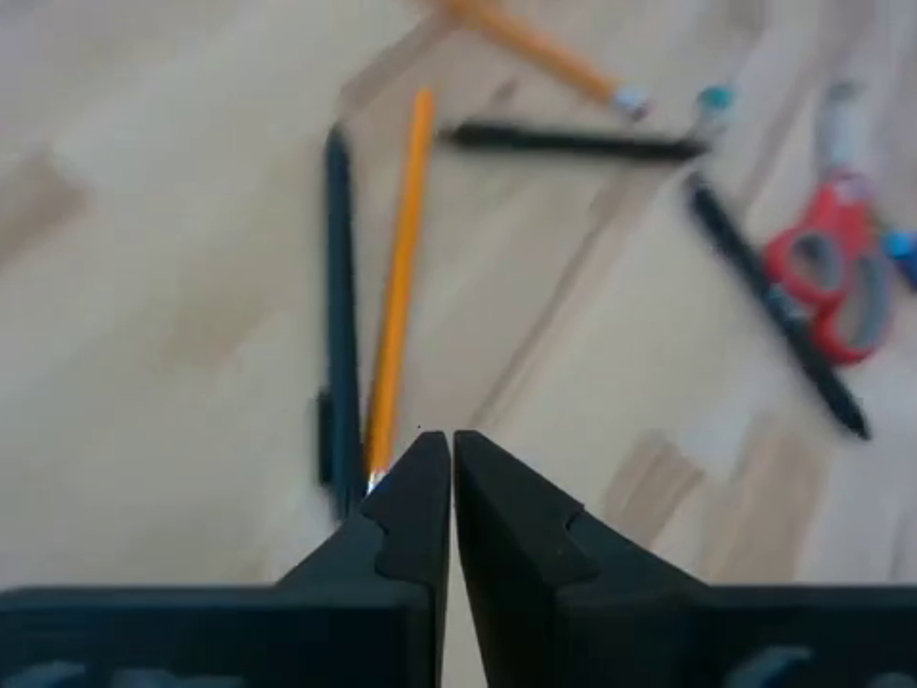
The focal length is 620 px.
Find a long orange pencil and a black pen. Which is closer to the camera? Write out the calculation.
Long orange pencil: pixel (383, 417), depth ≈ 19.8 cm
Black pen: pixel (719, 226), depth ≈ 28.1 cm
Comparison: 19.8 < 28.1
Answer: long orange pencil
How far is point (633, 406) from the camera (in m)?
0.238
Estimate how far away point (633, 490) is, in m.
0.225
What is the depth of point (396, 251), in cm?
22.2
